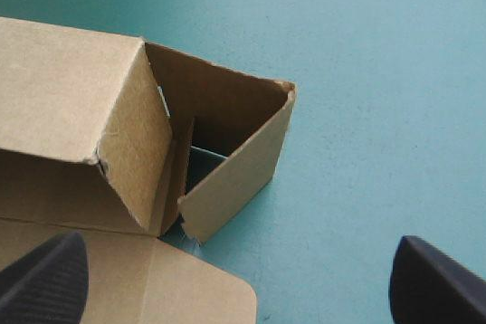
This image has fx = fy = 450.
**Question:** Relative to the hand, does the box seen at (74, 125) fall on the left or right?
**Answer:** Left.

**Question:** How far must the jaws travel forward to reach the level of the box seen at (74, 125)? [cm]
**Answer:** ~14.0cm.

